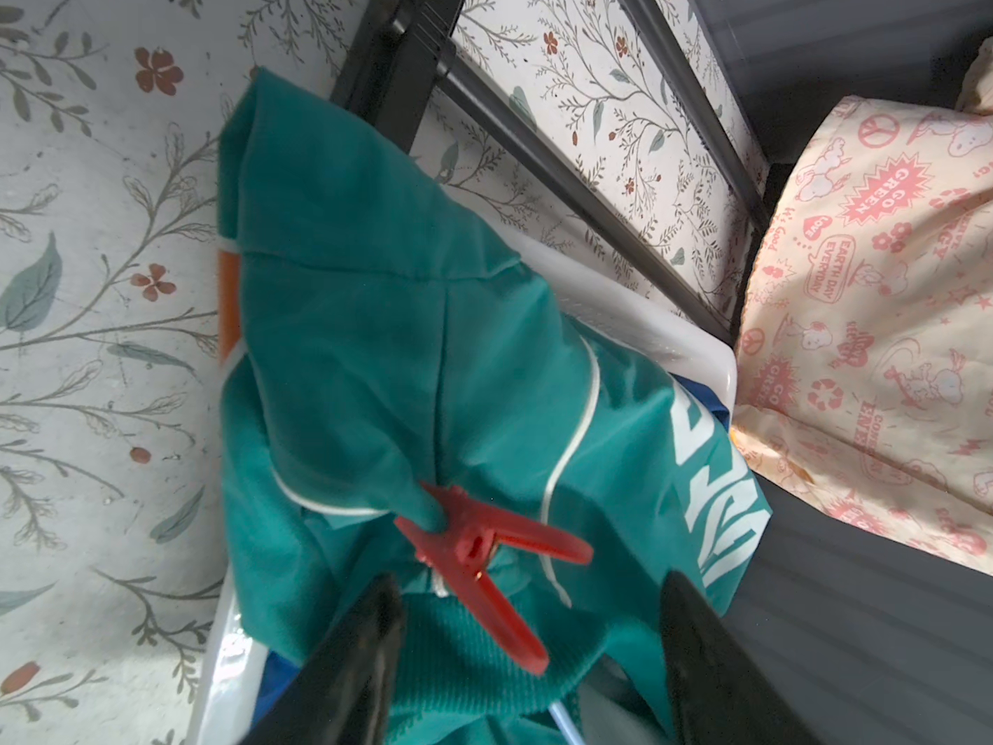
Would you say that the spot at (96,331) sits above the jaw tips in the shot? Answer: Yes.
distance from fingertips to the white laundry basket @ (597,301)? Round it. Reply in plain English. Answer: The gap from the gripper tips to the white laundry basket is around 7 inches.
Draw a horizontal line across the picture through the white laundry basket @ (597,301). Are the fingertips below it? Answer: Yes.
